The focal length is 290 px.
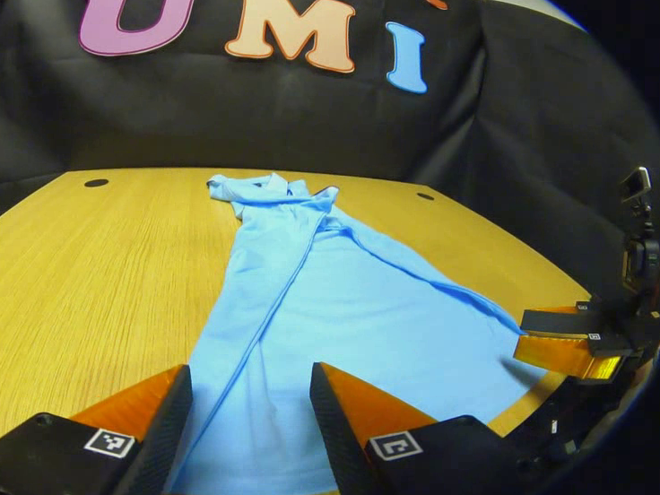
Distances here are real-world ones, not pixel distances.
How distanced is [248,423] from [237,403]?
1.8cm

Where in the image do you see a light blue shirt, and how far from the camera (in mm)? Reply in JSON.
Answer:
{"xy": [327, 317], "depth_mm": 247}

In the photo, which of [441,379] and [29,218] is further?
[29,218]

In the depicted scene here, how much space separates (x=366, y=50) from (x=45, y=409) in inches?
36.72

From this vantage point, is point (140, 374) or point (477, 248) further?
point (477, 248)

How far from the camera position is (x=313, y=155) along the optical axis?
2.343 feet

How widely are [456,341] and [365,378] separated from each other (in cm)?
11.6

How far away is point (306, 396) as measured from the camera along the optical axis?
17.0 centimetres

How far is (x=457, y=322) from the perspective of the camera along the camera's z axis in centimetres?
28.1

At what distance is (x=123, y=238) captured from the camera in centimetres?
28.1

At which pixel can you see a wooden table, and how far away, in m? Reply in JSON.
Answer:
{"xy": [43, 283], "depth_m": 0.173}

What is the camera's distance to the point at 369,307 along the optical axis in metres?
0.274

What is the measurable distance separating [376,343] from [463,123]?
96.7cm

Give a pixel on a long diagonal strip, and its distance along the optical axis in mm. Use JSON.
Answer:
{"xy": [428, 278], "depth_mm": 339}

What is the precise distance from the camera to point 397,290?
0.309 meters

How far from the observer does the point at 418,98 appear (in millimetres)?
736

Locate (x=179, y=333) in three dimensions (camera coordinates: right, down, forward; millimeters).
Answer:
(-114, 77, 191)

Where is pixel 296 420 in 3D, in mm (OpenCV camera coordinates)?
(-14, 124, 151)

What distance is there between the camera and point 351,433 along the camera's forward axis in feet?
0.278

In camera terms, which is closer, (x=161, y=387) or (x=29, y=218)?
(x=161, y=387)
